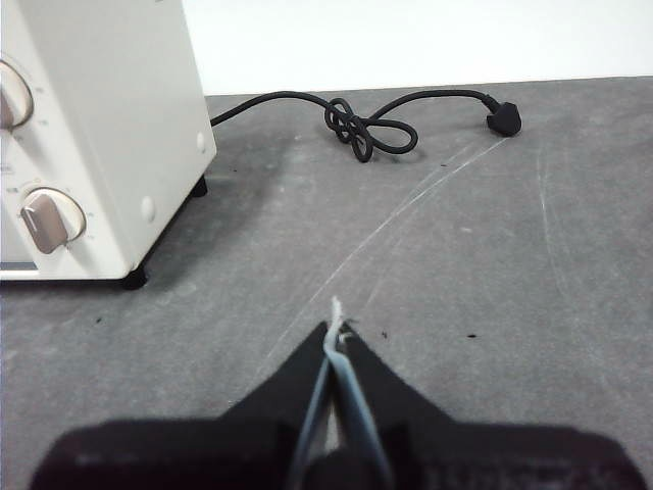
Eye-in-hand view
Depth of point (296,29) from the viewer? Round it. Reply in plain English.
The depth of point (296,29) is 68 cm.
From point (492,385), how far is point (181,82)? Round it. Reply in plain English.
Going straight from point (492,385) to point (181,82) covers 33 cm.
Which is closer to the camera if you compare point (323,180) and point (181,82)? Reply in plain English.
Of point (323,180) and point (181,82), the camera is closer to point (181,82).
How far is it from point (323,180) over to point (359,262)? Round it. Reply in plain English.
Taking depth into account, point (323,180) and point (359,262) are 15 cm apart.
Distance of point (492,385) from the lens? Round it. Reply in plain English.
Along the camera's viewing axis, point (492,385) is 25 cm out.
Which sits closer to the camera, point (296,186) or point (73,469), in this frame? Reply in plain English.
Between point (296,186) and point (73,469), the one more in the foreground is point (73,469).
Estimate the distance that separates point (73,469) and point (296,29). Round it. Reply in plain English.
The direct distance between point (73,469) and point (296,29) works out to 71 cm.
